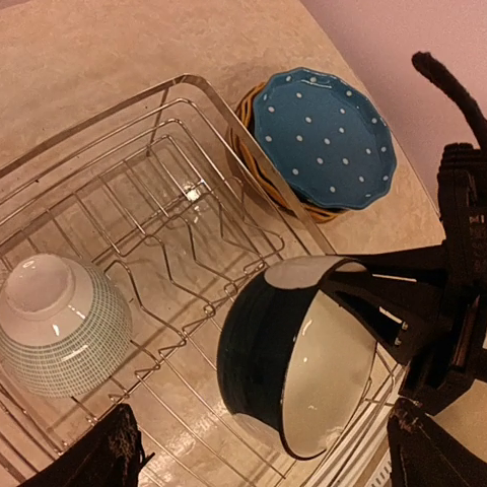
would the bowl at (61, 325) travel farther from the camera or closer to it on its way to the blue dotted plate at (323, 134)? Farther
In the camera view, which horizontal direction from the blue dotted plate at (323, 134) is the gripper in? Left
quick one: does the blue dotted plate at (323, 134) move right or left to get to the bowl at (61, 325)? Left
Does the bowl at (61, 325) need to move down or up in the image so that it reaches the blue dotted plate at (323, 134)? Up
